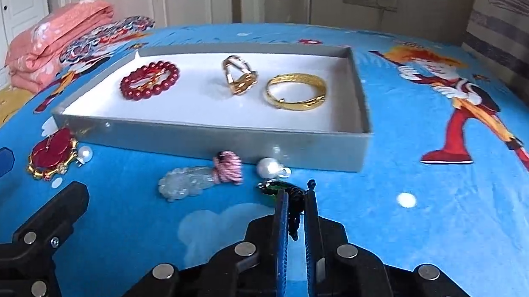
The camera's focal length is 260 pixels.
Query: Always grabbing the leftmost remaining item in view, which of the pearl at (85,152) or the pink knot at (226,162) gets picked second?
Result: the pink knot
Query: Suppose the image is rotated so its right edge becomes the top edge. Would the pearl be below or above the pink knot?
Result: below
